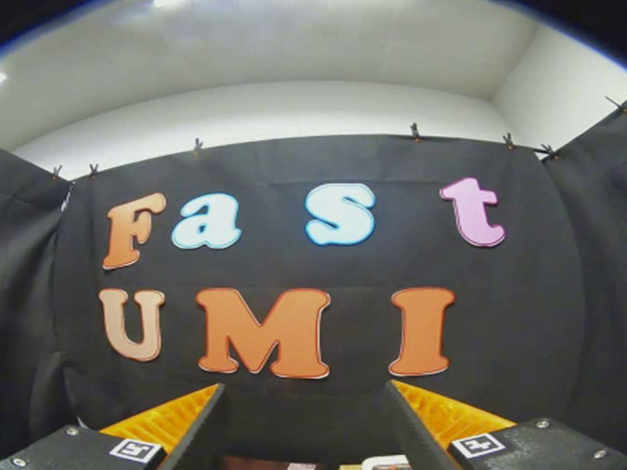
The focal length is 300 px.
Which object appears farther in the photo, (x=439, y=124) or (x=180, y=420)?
(x=439, y=124)

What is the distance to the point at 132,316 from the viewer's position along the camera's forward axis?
76.2 centimetres

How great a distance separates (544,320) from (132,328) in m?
1.23

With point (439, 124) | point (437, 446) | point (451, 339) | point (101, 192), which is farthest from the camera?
point (439, 124)

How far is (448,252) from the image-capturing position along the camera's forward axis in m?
0.74

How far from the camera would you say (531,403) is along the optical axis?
0.58 m

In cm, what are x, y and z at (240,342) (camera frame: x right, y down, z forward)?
(-18.4, 30.2, 69.8)

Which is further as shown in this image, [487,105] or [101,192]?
[487,105]

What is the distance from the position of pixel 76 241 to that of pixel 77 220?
4.04 inches

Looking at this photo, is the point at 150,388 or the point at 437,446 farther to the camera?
the point at 150,388

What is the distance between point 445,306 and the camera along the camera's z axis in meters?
0.69

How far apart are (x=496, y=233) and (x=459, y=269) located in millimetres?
185

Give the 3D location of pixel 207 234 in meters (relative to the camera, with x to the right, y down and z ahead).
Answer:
(-0.290, -0.008, 0.806)

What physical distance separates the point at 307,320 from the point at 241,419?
35.6cm

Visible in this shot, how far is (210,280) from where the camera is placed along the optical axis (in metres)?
0.76

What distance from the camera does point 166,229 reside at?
2.732ft

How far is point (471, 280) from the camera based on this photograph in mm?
715

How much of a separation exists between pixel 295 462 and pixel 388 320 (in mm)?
502

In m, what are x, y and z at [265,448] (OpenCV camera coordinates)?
(-0.126, 0.627, 0.597)

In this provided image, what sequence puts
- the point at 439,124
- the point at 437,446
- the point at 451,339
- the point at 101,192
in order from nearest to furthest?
the point at 437,446 → the point at 451,339 → the point at 101,192 → the point at 439,124

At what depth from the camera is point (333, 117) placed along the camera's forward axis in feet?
5.36

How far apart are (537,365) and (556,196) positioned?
641 millimetres

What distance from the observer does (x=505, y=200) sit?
79.4cm
